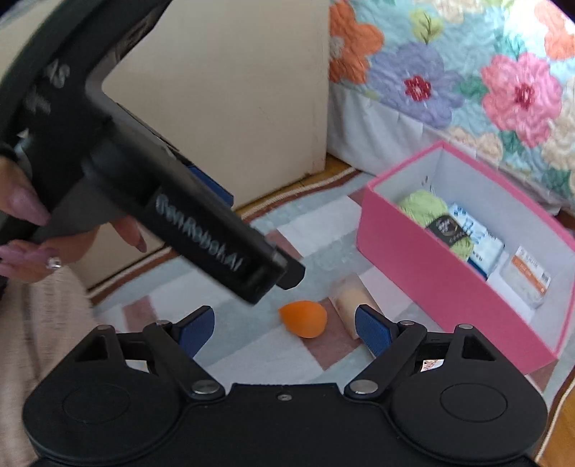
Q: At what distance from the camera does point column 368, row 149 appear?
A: Roughly 438 mm.
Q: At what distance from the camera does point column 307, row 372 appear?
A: Roughly 257 mm.
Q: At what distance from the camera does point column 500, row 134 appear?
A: Roughly 288 mm.
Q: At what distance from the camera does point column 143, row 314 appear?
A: Roughly 302 mm.
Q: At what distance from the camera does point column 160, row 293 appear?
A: Roughly 324 mm.
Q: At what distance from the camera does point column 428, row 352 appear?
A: Roughly 76 mm.
